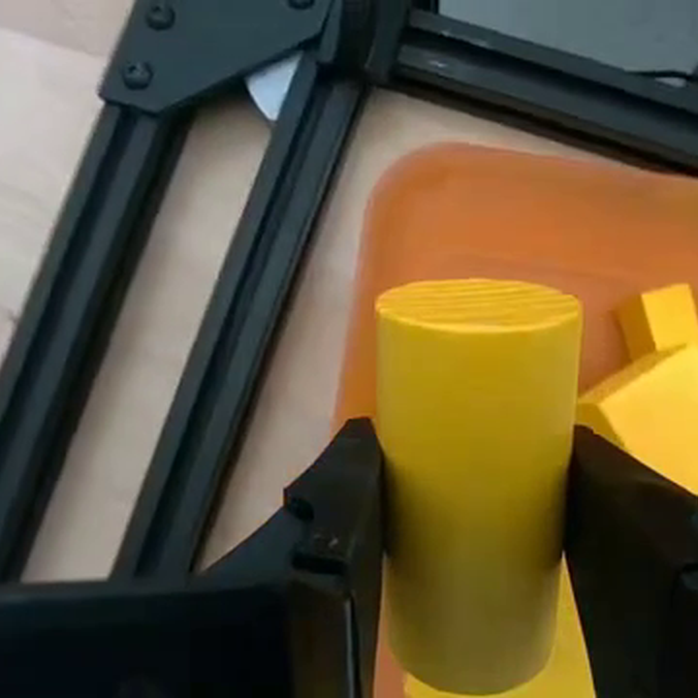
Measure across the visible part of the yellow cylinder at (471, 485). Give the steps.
Actual size ≈ 2.4 cm
Edge pixels: (391, 484), (564, 487)
Size in pixels = √((564 - 391)² + (487 - 484)²) = 173 px
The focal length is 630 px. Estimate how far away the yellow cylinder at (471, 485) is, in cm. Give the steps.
Depth = focal length × actual size / size in pixels = 630 × 2.4 / 173 = 8.7 cm
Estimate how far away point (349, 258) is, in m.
0.21
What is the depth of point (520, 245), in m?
0.20
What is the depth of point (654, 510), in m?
0.07
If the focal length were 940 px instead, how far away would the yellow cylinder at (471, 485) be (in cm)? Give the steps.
Depth = focal length × actual size / size in pixels = 940 × 2.4 / 173 = 13.0 cm
